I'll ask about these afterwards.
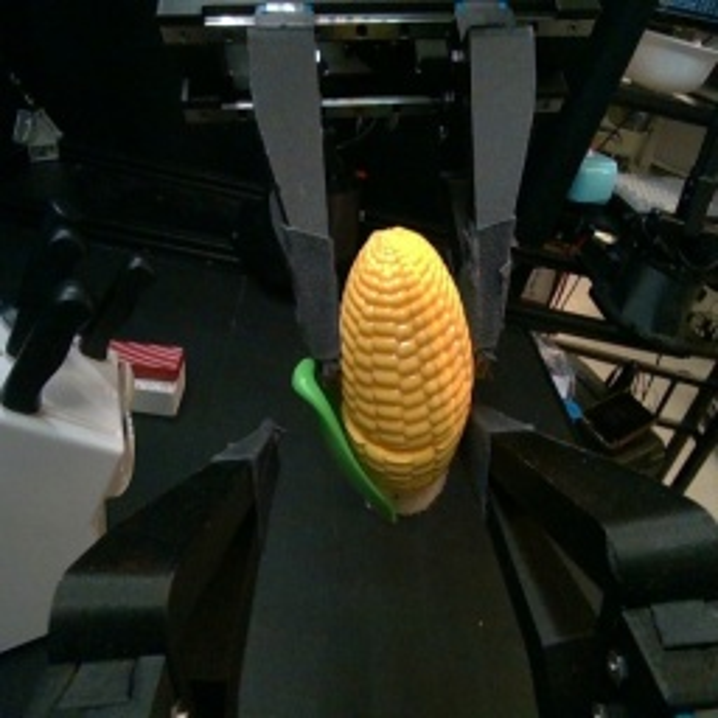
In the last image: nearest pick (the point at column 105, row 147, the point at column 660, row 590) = point at column 660, row 590
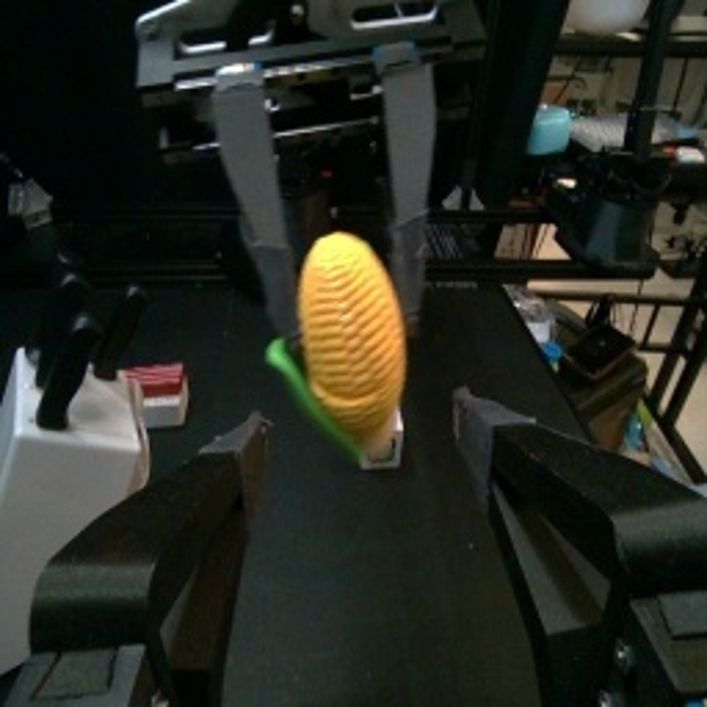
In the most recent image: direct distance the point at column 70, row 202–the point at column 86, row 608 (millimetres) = 694
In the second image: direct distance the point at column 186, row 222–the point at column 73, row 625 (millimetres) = 599
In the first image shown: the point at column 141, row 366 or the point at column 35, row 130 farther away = point at column 35, row 130
